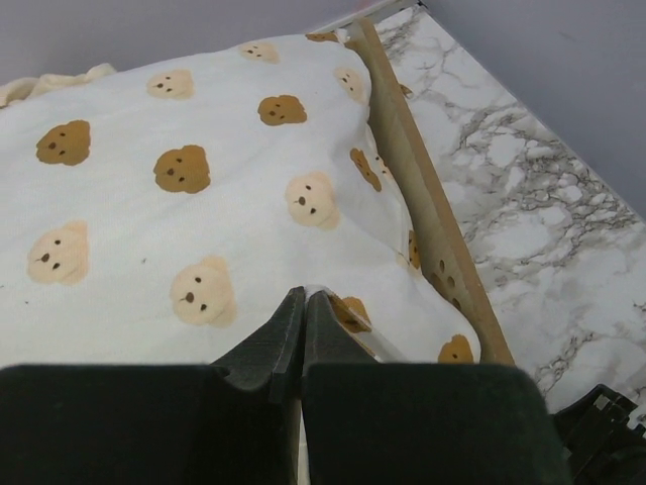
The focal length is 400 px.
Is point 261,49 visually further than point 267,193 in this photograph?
Yes

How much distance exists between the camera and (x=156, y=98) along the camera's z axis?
275 millimetres

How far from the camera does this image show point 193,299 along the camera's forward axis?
21.6 centimetres

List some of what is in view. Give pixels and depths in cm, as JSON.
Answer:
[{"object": "cushion", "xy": [152, 222], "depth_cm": 22.6}, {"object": "footboard", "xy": [424, 218], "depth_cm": 32.5}]

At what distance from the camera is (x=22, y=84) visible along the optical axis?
0.361m

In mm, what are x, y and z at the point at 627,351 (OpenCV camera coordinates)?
(320, 110, 416)

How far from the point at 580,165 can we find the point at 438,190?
1.001ft

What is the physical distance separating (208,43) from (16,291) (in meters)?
0.404

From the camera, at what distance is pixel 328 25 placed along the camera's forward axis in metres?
0.585

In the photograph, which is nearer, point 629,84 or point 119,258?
point 119,258

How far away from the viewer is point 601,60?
0.454 m

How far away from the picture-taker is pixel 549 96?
525 mm

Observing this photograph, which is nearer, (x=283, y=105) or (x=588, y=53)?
(x=283, y=105)

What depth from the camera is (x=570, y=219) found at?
471mm

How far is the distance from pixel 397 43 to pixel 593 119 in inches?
11.03

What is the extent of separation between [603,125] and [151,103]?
515 millimetres

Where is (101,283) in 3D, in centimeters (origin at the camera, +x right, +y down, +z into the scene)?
(-12.1, 1.9, 21.2)

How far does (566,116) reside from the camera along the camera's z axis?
0.517 m
